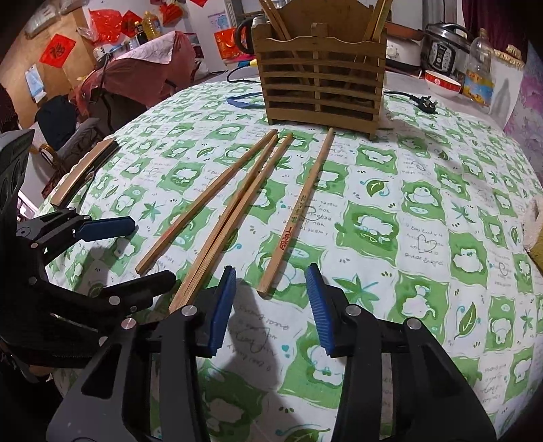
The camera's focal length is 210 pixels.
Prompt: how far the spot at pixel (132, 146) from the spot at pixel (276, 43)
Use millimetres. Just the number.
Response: 284

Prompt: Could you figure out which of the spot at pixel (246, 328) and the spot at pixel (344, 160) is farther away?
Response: spot at pixel (344, 160)

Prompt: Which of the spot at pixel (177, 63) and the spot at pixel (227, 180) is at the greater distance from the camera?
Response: spot at pixel (177, 63)

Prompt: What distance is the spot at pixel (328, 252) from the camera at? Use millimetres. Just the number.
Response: 133

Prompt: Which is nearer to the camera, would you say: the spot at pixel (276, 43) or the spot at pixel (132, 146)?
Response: spot at pixel (276, 43)

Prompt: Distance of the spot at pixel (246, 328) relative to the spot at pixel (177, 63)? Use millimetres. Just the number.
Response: 2071

